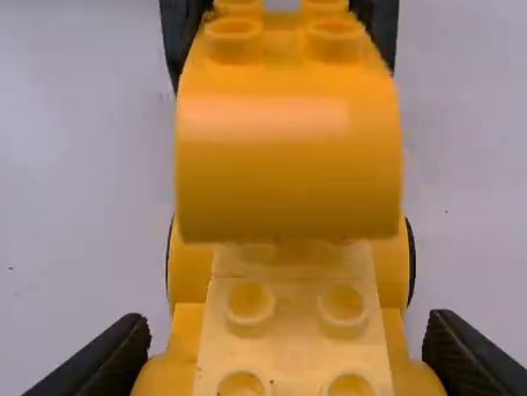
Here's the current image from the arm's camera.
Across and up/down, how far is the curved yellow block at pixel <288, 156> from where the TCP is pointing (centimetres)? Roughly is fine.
The end effector points straight at the curved yellow block at pixel <288, 156> after shifting 0 centimetres left and 5 centimetres up.

